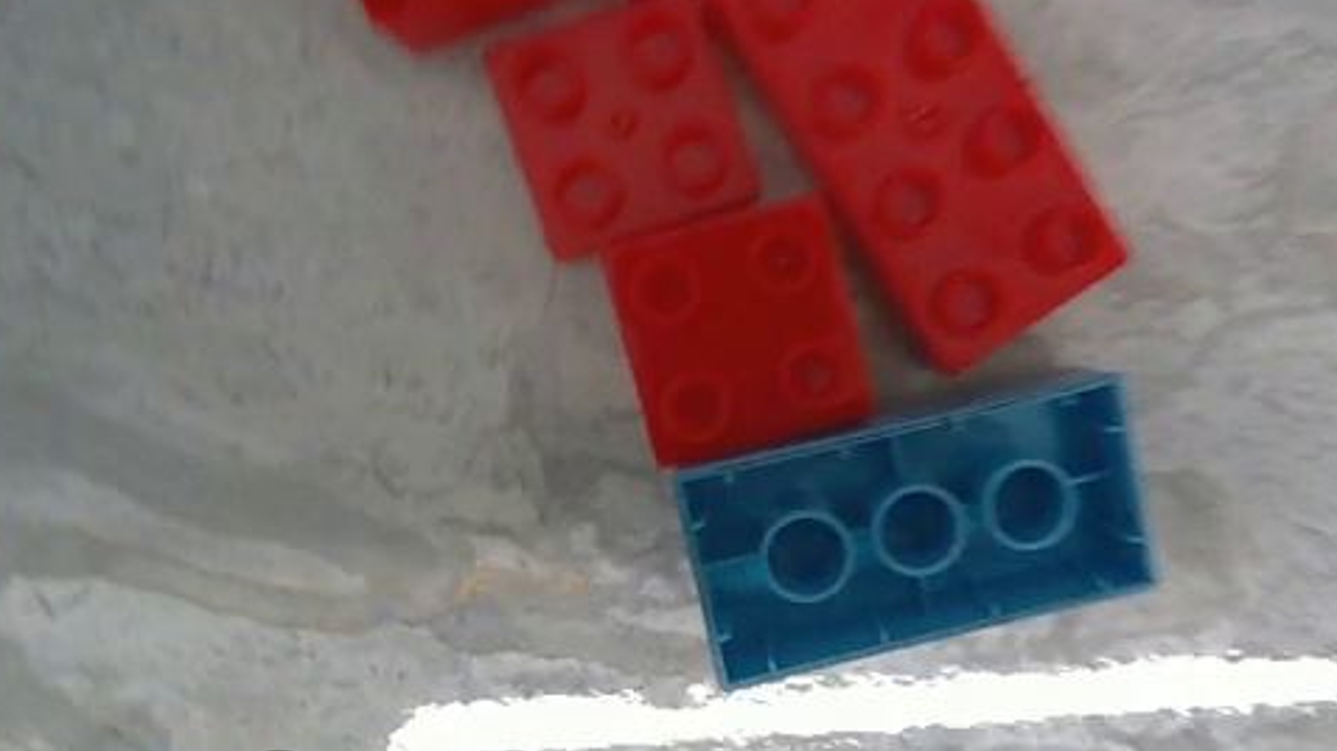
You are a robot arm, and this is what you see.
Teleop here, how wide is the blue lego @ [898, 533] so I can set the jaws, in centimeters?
3.1
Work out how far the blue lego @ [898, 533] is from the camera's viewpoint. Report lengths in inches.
6.1
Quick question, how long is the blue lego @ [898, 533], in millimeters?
63
